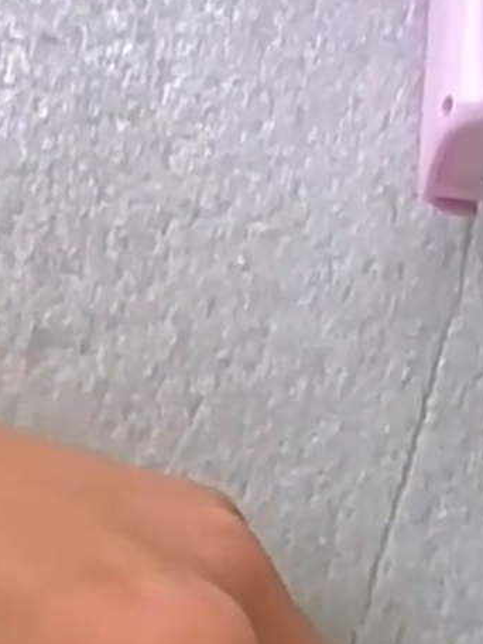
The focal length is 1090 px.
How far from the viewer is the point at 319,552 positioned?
0.22 meters

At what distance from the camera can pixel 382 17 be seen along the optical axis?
24.4 centimetres

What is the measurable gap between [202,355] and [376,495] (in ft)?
0.15

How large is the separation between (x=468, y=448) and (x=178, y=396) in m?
0.06

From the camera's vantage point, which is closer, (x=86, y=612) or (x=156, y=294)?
(x=86, y=612)

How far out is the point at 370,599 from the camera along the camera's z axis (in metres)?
0.21

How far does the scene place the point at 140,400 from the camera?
223 mm

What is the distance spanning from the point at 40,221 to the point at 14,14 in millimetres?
50

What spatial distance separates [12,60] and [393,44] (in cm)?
8.4

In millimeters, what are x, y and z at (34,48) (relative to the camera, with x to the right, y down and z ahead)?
(-46, -60, 244)

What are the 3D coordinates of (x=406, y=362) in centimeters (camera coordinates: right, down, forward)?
(3.4, 0.8, 22.6)

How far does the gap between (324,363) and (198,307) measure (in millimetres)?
29

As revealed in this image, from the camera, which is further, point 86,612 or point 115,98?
point 115,98

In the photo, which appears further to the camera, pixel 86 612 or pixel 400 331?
pixel 400 331

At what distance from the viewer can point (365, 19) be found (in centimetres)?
24.5

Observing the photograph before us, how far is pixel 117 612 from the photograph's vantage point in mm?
151

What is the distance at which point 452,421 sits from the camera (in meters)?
0.22

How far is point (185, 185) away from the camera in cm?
23.5

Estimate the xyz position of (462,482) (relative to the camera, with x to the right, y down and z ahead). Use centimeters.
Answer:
(4.5, 3.3, 22.1)

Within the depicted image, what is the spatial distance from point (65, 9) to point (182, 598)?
0.15m

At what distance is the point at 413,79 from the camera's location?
0.781ft
